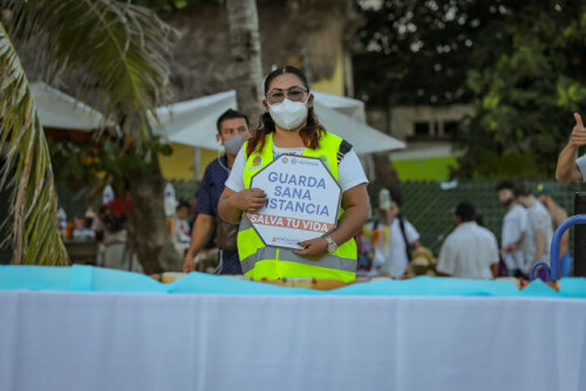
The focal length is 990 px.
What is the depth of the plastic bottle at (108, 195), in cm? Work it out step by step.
Opposite edges: (106, 184), (106, 203)
Actual size ≈ 25.7 cm
Size in the image = 203 - 184 = 19 px
Depth = focal length * actual size / size in the image = 990 * 25.7 / 19 = 1339.1 cm
